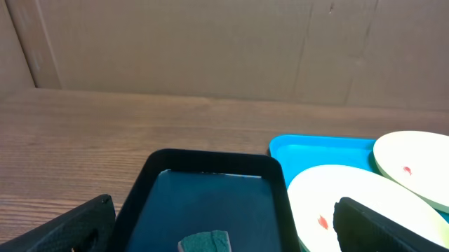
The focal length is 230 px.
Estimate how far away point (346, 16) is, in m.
0.516
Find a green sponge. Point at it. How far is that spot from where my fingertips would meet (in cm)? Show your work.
Where the fingertips would meet: at (222, 207), depth ≈ 9.5 cm
Green sponge: at (206, 241), depth ≈ 22.4 cm
Forward = object depth - fingertip depth = 22.4 - 9.5 = 12.9 cm
Right of the fingertips ≈ -1.7 cm
Down from the fingertips ≈ 8.0 cm
Distance = sqrt(forward^2 + right^2 + down^2) = sqrt(12.9^2 + (-1.7)^2 + 8.0^2) = 15.3 cm
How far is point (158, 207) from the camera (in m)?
0.287
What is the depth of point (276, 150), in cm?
40.9
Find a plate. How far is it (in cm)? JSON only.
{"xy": [330, 182], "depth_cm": 32.8}
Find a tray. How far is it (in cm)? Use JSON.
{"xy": [303, 151], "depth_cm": 41.4}
